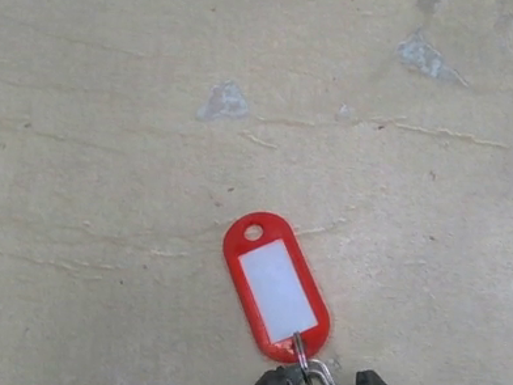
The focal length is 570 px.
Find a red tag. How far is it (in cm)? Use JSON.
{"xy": [274, 283], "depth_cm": 16.6}
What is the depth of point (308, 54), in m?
0.20
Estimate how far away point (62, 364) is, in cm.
16.6
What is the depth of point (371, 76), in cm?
19.4
